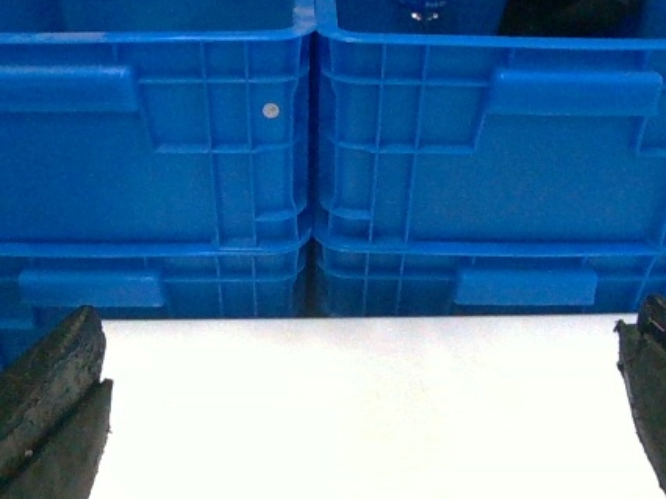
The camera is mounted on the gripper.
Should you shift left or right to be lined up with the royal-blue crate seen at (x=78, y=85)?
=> Left, no doubt.
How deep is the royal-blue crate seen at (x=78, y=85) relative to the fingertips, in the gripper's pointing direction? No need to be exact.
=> Approximately 27 centimeters.
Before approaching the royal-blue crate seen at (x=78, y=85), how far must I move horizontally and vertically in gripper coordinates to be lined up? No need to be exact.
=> The gripper should go 14 centimeters to the left and 6 centimeters down.
